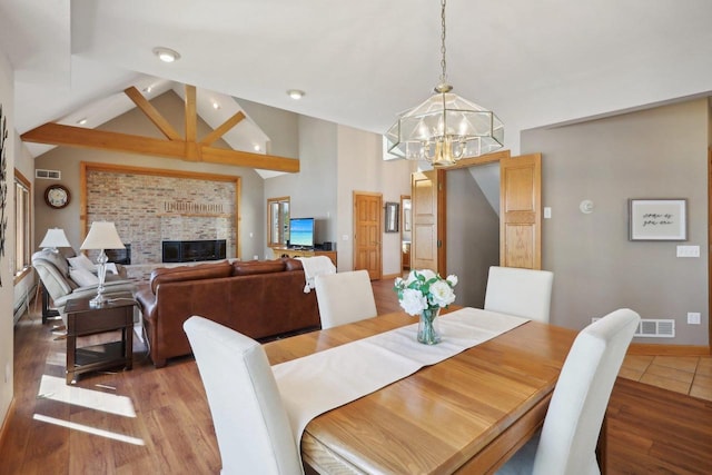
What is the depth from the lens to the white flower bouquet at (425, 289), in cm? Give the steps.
Edges: (393, 282), (458, 282)
Physical span across the view ≈ 28.5 cm
Span in the image = 458 − 393 = 65 px
Focal length ≈ 340 px
Distance from the camera = focal length × physical span ÷ span in the image = 340 × 28.5 ÷ 65 = 149.1 cm
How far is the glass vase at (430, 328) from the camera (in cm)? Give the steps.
Edges: (428, 308), (430, 345)
Physical span across the view ≈ 17.4 cm
Span in the image = √((430 − 428)² + (345 − 308)²) = 37 px
Distance from the camera = focal length × physical span ÷ span in the image = 340 × 17.4 ÷ 37 = 159.9 cm
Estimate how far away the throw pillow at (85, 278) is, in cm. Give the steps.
Edges: (70, 277), (97, 278)
Physical span across the view ≈ 35.4 cm
Span in the image = √((97 − 70)² + (278 − 277)²) = 27 px
Distance from the camera = focal length × physical span ÷ span in the image = 340 × 35.4 ÷ 27 = 445.8 cm
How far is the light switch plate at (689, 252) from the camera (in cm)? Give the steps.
Edges: (676, 251), (700, 251)
Physical span across the view ≈ 22.4 cm
Span in the image = 700 − 676 = 24 px
Distance from the camera = focal length × physical span ÷ span in the image = 340 × 22.4 ÷ 24 = 317.3 cm
